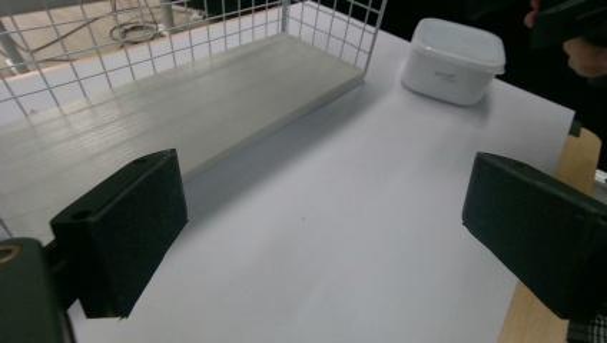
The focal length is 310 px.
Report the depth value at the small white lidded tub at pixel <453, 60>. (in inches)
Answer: around 14.6 in
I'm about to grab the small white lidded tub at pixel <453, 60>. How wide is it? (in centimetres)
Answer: around 10.9 cm
